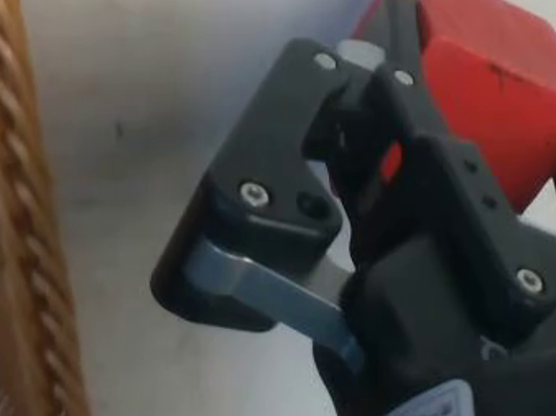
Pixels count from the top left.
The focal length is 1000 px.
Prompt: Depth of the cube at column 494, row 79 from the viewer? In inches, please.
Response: 8.8 in

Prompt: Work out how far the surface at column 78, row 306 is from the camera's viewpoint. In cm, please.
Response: 33.1 cm

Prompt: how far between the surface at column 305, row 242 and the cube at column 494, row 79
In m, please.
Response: 0.092 m

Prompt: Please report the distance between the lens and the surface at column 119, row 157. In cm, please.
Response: 30.5 cm

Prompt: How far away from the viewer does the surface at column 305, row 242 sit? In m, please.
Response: 0.149 m

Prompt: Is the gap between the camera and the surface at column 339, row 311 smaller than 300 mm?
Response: yes

